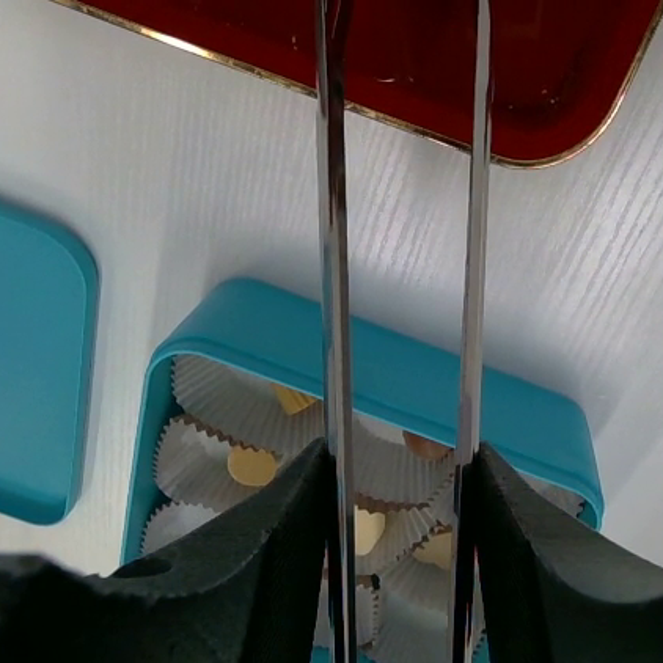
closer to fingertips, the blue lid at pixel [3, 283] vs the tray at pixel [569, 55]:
the tray
